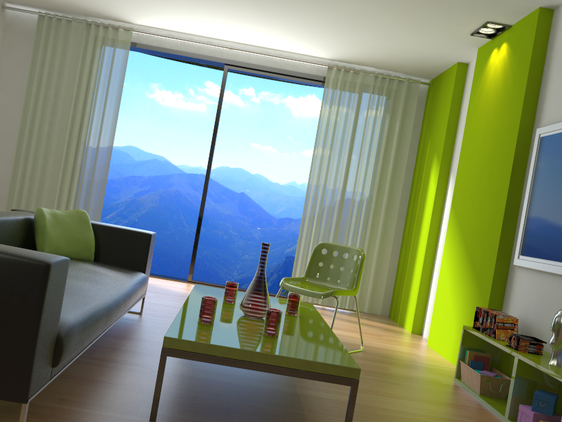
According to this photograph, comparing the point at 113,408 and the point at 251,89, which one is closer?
the point at 113,408

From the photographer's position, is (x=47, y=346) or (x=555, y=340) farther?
(x=555, y=340)

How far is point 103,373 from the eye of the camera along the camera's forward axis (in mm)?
2942

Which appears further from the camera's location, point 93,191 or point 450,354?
point 93,191

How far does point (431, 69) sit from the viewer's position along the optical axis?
634cm

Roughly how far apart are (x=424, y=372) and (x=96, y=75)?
4.49 m

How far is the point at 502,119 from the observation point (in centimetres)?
462

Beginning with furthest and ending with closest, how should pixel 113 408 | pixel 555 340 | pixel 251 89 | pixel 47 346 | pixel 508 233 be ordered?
pixel 251 89
pixel 508 233
pixel 555 340
pixel 113 408
pixel 47 346

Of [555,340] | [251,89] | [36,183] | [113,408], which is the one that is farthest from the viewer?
[251,89]

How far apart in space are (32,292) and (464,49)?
182 inches

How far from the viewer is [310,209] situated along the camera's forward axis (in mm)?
6574

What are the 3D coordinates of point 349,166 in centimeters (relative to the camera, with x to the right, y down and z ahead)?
(74, -48, 661)

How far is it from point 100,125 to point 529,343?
475 cm

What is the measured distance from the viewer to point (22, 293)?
78.2 inches

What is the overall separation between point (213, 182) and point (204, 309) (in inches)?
397

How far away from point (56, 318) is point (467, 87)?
4.73 metres

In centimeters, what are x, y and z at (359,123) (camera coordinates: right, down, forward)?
(85, -95, 662)

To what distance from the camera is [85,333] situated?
2.54 meters

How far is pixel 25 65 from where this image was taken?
256 inches

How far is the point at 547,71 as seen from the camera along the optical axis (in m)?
4.26

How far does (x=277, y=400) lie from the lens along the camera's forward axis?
3.01m

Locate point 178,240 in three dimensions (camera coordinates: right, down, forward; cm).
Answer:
(-214, 63, 1272)

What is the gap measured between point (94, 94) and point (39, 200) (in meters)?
1.27
